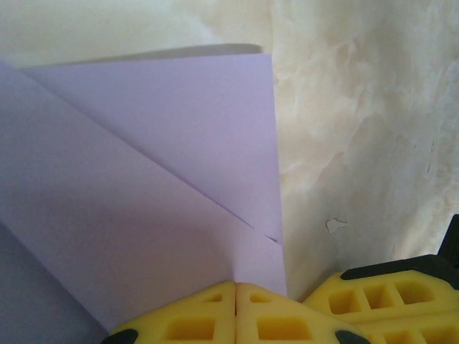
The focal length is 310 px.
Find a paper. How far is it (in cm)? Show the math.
Location: (132, 241)
Opposite edges: (61, 283), (145, 157)
Apparent size = sqrt((145 - 61)^2 + (283 - 157)^2) = 151 px
Actual size: about 3.1 cm
Depth = focal length * actual size / apparent size = 310 * 3.1 / 151 = 6.4 cm
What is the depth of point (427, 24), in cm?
16.4
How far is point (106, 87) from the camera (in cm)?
6.2
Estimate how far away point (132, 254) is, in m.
0.071
